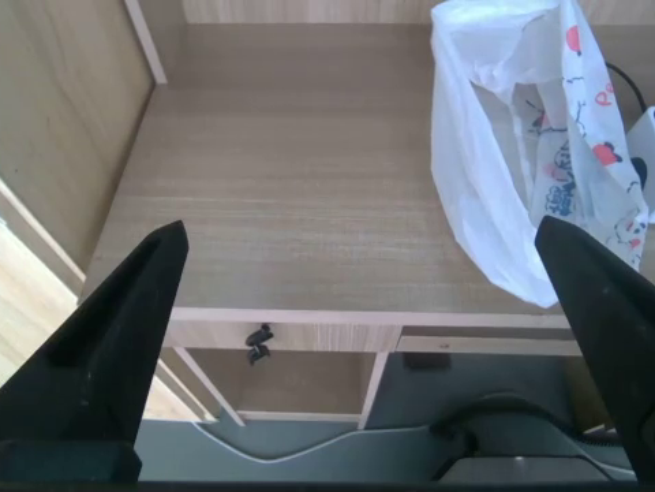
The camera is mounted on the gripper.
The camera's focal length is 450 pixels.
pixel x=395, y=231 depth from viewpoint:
18 inches
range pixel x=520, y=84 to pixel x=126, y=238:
19 inches
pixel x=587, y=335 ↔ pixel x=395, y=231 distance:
14 inches
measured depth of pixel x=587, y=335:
4 inches
